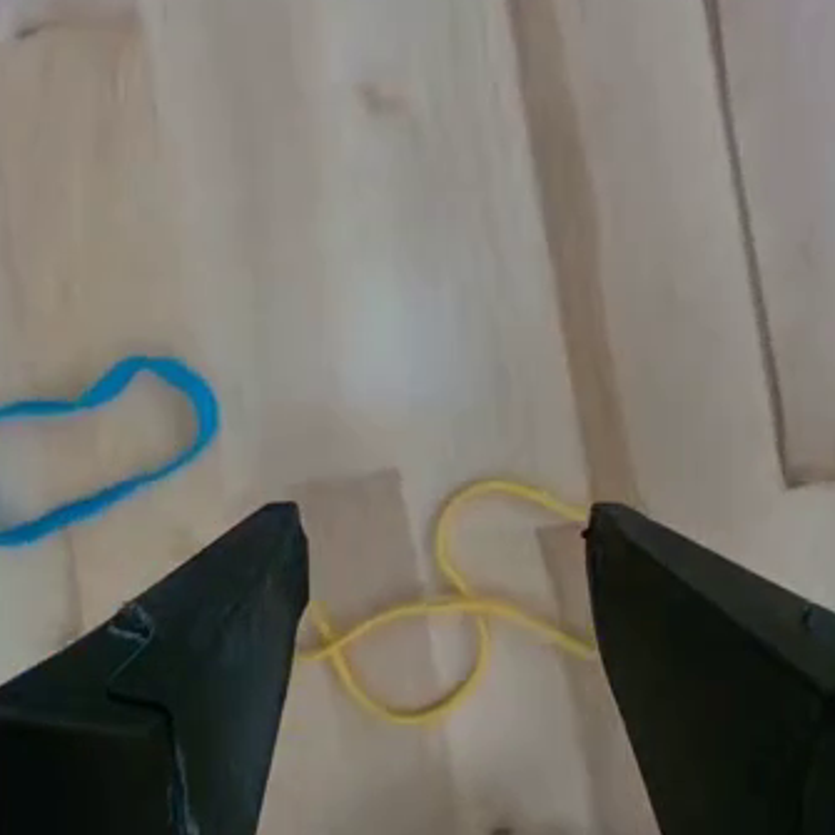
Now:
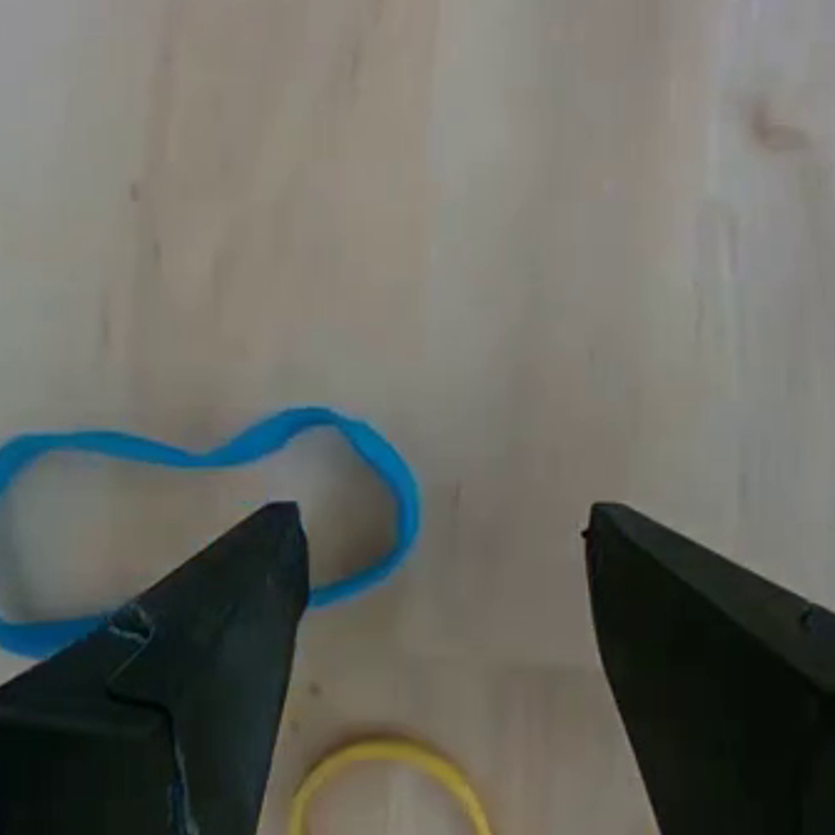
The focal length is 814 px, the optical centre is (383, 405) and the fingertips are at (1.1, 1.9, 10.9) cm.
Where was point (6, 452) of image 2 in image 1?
out of view
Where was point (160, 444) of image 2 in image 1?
[52, 402]
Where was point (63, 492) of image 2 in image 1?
[6, 445]
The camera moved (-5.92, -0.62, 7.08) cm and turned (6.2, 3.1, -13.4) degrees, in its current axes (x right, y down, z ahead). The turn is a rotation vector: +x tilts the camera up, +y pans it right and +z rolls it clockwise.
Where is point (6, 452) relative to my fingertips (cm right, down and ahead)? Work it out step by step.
Same point in image 1: out of view, so can't triangulate
Estimated depth ≈ 13.2 cm
Right of the camera = (x − centre x) × depth / focal length = (6 − 383) × 13.2 / 814 = -6.1 cm
Down from the camera = (y − centre y) × depth / focal length = (452 − 405) × 13.2 / 814 = 0.8 cm
From the fingertips = (right, down, depth) − fingertips = (-6.1, 0.8, 13.2) − (1.1, 1.9, 10.9) = (-7.2, -1.1, 2.3) cm
Between the fingers? no
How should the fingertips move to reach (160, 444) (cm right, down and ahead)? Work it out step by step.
Same point in image 1: (52, 402)
Lens distortion: small
Corrected for the turn = (52, 402) rotated by (-6.2, -3.1, 13.4) degrees = (-1, 407)
Shift in x = -1 − 160 = -161 px
Pixels from centre = -1 − 383 = -384 px
Depth = (focal length × move right − pixels from centre × move ahead) / shift = (814 × (-5.92) − (-384) × 7.08) / (-161) = (-4818.88 − (-2718.72)) / (-161) = -2100.16 / (-161) = 13.0 cm
Right of the camera = (x − centre x) × depth / focal length = (160 − 383) × 13.0 / 814 = -3.6 cm
Down from the camera = (y − centre y) × depth / focal length = (444 − 405) × 13.0 / 814 = 0.6 cm
From the fingertips = (right, down, depth) − fingertips = (-3.6, 0.6, 13.0) − (1.1, 1.9, 10.9) = (-4.7, -1.3, 2.1) cm
Between the fingers? no
